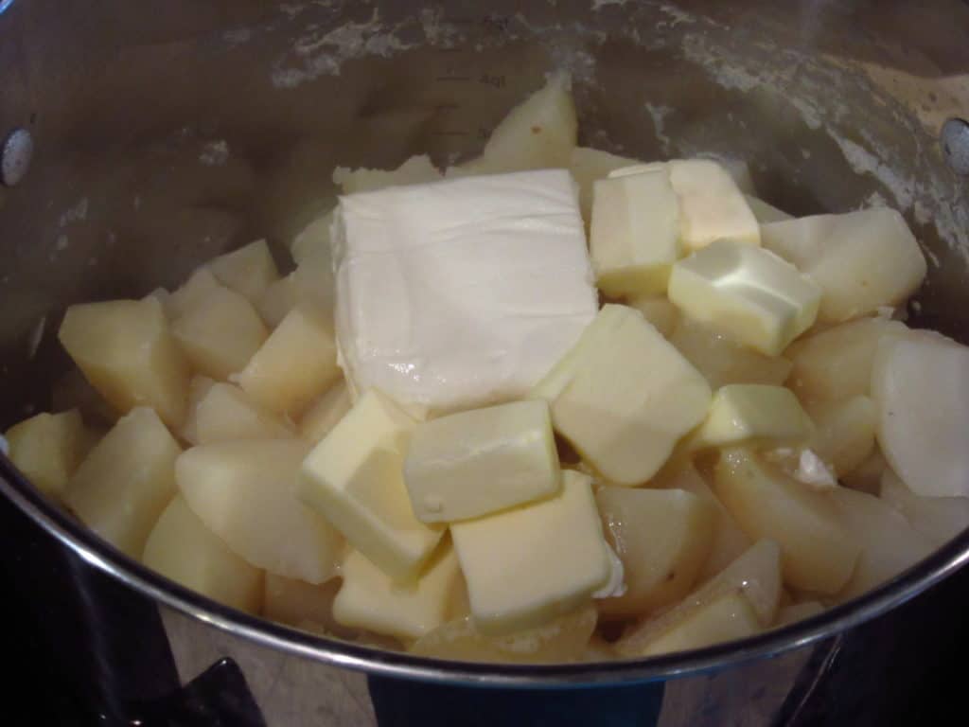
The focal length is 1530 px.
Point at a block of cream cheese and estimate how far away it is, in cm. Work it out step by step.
Position in the image: (461, 286)
Endpoints: (337, 336), (583, 238)
Size in pixels = √((583 − 337)² + (336 − 238)²) = 265 px
True size ≈ 6.9 cm
Distance from the camera = focal length × true size / size in pixels = 1530 × 6.9 / 265 = 39.8 cm
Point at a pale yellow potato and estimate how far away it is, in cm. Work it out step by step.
Position in the image: (512, 646)
Endpoints: (409, 649), (591, 636)
Size in pixels = √((591 − 409)² + (649 − 636)²) = 182 px
True size ≈ 4.0 cm
Distance from the camera = focal length × true size / size in pixels = 1530 × 4.0 / 182 = 33.6 cm
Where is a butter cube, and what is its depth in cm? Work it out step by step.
Position in the image: (369, 486)
Endpoints: (350, 410), (398, 578)
Size in pixels = √((398 − 350)² + (578 − 410)²) = 175 px
True size ≈ 4.0 cm
Distance from the camera = focal length × true size / size in pixels = 1530 × 4.0 / 175 = 35.0 cm
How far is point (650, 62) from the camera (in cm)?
45.9
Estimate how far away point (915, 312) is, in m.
0.430
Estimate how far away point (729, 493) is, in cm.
37.2
